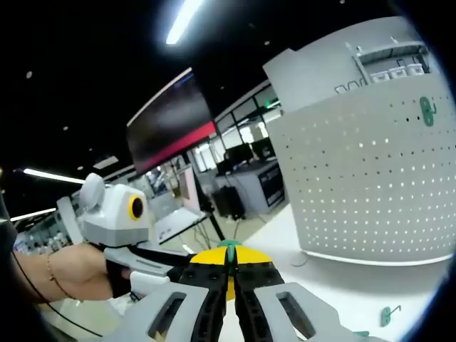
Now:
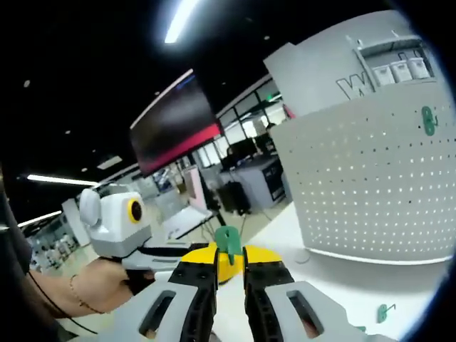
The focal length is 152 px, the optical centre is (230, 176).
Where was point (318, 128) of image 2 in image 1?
[316, 122]
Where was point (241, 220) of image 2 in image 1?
[235, 224]
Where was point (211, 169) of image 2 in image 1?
[207, 173]
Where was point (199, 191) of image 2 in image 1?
[193, 192]
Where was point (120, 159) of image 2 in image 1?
[116, 160]
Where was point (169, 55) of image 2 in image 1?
[170, 57]
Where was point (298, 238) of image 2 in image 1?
[295, 240]
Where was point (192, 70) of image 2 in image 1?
[190, 68]
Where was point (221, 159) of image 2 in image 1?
[218, 163]
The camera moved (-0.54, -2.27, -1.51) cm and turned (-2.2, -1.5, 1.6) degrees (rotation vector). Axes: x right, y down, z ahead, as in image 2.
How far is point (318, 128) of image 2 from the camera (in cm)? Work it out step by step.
Same point in image 1: (316, 122)
Lens distortion: too large to triangulate
Estimated depth ≈ 23.5 cm
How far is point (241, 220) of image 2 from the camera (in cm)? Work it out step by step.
Same point in image 1: (235, 224)
Lens distortion: small
Without the rotation = (235, 224) rotated by (2.2, 1.5, -1.6) degrees = (240, 218)
Shift in y = 218 − 220 = -2 px, too small to triangulate
Estimated depth ≈ 252.1 cm
